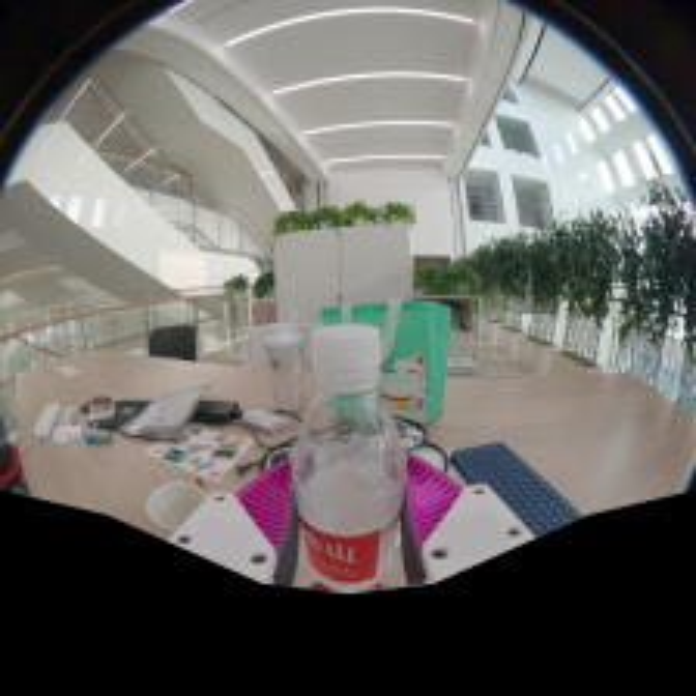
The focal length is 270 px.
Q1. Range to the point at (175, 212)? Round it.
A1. Around 3.6 m.

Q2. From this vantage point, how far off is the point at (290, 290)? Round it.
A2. That's 2.9 m.

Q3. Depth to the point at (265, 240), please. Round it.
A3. Looks like 5.9 m.

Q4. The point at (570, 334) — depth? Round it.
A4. The point at (570, 334) sits about 2.1 m away.

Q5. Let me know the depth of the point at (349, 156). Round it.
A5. The camera is 6.4 m from the point at (349, 156).

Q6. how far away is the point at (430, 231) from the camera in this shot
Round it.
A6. I'd estimate 6.6 m.

